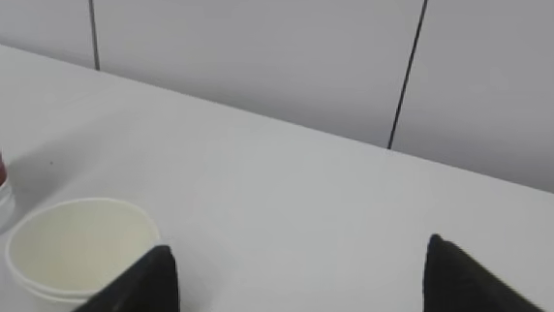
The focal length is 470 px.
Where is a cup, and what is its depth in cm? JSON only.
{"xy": [68, 250], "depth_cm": 26.8}
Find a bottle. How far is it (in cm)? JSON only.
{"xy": [4, 195], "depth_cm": 34.8}
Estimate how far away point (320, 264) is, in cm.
37.3
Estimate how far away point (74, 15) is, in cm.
62.5
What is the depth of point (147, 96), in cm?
59.1
